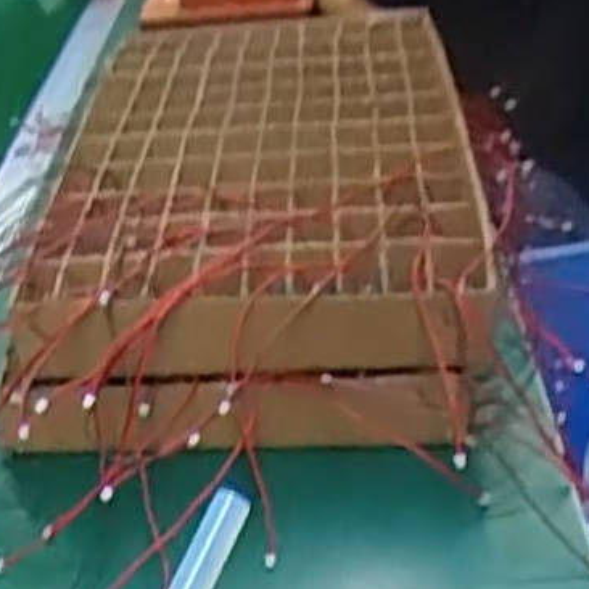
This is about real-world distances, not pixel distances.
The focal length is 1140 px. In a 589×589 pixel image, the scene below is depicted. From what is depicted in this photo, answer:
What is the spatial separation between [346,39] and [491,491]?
0.469m

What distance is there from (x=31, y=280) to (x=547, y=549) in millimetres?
295

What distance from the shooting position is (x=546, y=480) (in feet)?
1.855

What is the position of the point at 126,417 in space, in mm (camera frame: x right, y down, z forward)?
(-87, 63, 582)

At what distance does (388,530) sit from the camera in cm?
54.7

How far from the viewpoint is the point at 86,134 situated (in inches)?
30.30

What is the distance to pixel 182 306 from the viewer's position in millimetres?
555

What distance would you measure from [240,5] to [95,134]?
56.6 centimetres

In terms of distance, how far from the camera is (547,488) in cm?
56.0

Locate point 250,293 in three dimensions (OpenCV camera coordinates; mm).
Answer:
(-22, 0, 570)

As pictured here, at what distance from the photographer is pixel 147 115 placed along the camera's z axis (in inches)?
32.53

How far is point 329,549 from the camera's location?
53.1 centimetres

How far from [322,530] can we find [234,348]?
0.101 metres

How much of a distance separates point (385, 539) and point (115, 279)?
19.4 cm

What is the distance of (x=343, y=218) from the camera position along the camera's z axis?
64.4 centimetres

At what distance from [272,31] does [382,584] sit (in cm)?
51.3

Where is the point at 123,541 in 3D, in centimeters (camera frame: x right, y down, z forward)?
(-8.0, 11.5, 52.2)

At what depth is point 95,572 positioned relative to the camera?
0.523m
